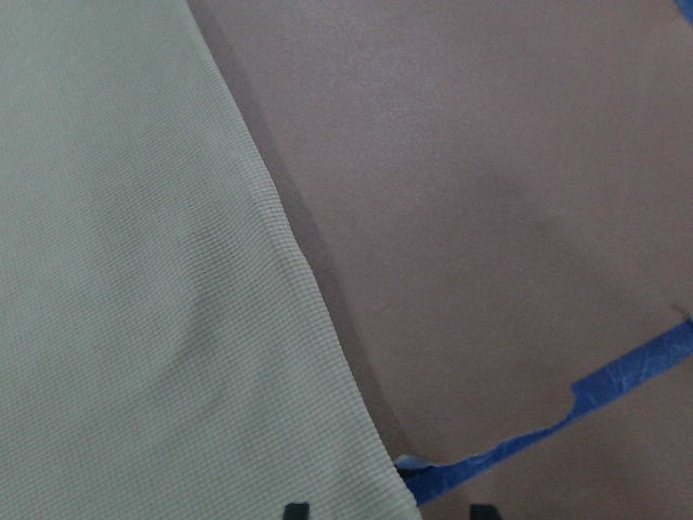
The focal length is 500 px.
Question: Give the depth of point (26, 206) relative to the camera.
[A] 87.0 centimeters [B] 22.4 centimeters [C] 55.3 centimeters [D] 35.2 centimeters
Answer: B

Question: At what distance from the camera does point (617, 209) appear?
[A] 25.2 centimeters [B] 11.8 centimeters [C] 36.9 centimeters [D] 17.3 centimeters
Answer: D

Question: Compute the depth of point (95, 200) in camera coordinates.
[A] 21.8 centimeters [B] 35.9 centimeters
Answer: A

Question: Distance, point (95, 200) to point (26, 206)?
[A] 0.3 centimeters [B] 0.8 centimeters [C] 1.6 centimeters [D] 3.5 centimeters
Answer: D

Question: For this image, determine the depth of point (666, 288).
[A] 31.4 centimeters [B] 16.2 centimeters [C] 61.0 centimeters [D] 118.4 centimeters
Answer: B

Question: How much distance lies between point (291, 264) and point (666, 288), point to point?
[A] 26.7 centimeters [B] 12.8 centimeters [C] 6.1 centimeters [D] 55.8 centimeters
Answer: B

